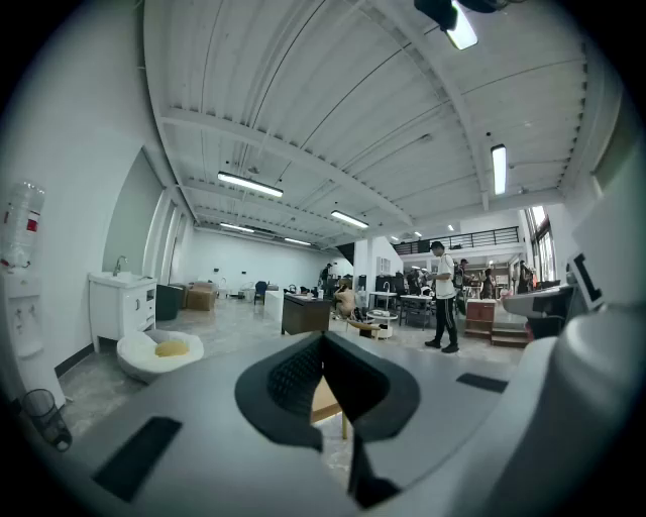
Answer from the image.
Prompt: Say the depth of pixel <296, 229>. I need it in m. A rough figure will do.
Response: About 5.27 m

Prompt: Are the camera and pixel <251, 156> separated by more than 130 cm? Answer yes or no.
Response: Yes

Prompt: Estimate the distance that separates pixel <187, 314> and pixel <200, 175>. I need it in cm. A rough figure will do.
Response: About 296 cm

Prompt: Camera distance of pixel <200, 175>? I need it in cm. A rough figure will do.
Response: About 242 cm

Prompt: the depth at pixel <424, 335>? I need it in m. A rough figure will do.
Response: About 2.62 m

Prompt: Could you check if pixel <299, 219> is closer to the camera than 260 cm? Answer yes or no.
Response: No

